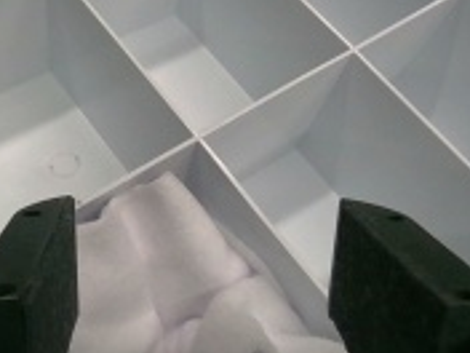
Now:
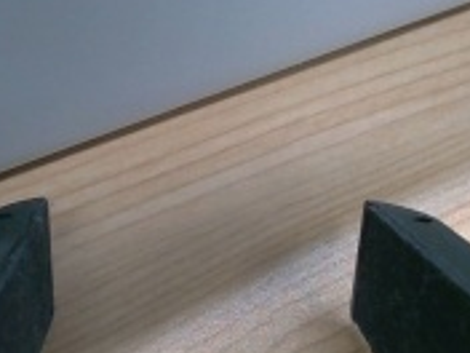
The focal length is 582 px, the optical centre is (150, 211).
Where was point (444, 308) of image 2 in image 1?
on the gripper
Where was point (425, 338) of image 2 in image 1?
on the gripper
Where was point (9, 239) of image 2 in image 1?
on the gripper
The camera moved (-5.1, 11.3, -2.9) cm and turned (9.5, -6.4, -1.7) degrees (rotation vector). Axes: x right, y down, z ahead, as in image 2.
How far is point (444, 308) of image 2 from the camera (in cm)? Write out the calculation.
In image 1: it moves with the camera, so can't triangulate
Depth ≈ 8.5 cm
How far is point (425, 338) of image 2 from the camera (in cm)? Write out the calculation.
In image 1: it moves with the camera, so can't triangulate
Depth ≈ 9.0 cm
